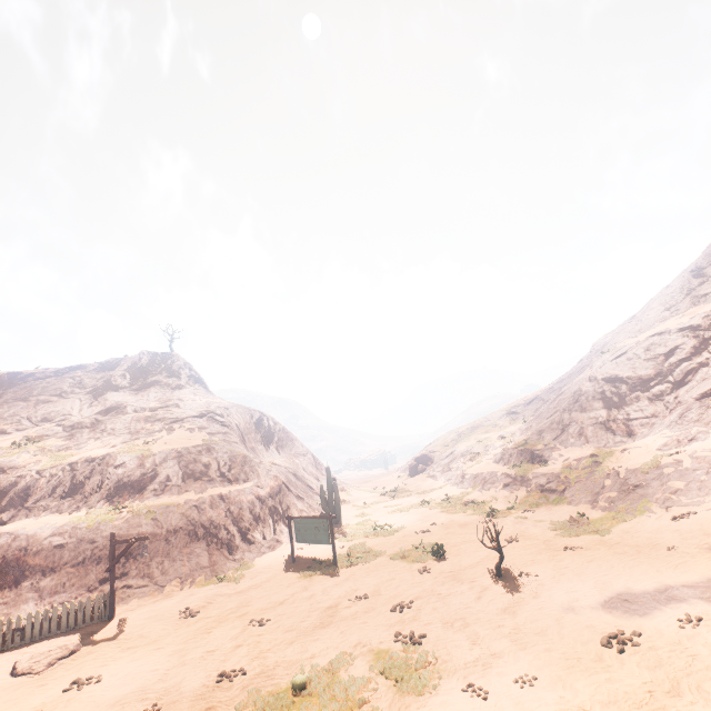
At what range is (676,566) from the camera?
10.1 metres

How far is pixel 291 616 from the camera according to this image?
11797 millimetres

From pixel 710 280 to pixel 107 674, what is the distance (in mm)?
47941

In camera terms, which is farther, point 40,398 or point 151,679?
point 40,398

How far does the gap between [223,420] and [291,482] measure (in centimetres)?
920

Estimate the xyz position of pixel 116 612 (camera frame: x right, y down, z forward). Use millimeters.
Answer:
(-9470, 10173, 14062)

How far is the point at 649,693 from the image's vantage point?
6184 mm

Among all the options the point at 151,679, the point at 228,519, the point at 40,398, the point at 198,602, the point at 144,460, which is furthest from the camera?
the point at 40,398

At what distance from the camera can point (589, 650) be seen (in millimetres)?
7637

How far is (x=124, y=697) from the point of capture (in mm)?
8609

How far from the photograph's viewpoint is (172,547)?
17250 millimetres

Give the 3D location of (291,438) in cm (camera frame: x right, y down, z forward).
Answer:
(-827, 1071, 4600)

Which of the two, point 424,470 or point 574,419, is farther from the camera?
point 424,470

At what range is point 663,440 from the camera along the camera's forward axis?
64.4ft

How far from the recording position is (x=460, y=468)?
3769cm

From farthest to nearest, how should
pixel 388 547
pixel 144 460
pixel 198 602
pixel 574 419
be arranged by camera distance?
pixel 574 419
pixel 144 460
pixel 388 547
pixel 198 602

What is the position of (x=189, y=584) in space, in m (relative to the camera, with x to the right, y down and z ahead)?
(-7.40, 10.22, 15.84)

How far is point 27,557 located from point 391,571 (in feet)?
51.9

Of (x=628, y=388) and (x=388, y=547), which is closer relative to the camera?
(x=388, y=547)

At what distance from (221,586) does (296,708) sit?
32.0ft

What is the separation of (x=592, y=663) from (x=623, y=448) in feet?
59.5

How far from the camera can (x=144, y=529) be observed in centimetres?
1747

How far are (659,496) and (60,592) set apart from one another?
25638 mm
